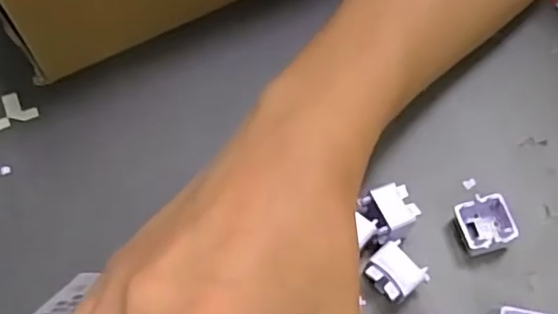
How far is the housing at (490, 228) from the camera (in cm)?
24.5
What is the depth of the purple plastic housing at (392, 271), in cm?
23.5
